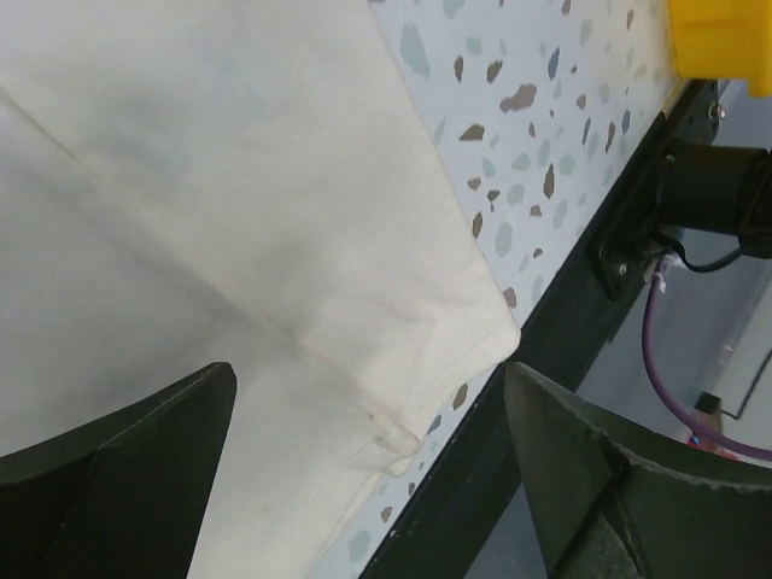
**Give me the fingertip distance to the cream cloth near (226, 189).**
roughly 0.077 m

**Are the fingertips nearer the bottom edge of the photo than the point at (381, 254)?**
yes

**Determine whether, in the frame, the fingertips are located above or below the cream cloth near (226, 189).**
below

